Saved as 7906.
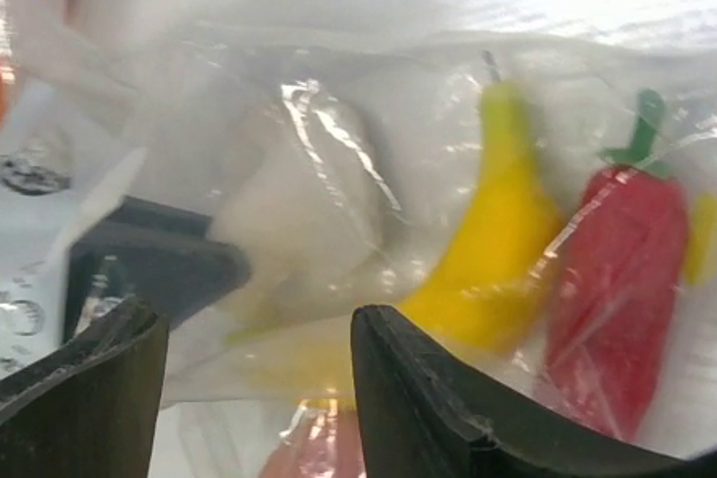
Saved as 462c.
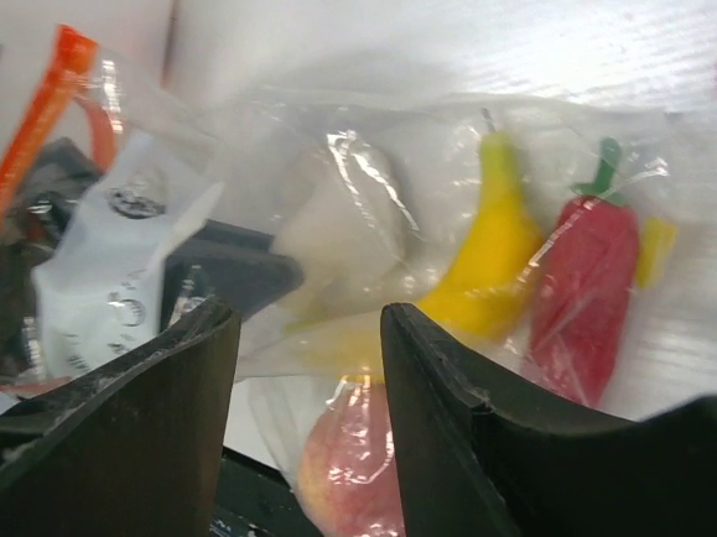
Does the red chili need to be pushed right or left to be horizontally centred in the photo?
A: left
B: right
A
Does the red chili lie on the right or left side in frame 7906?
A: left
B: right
B
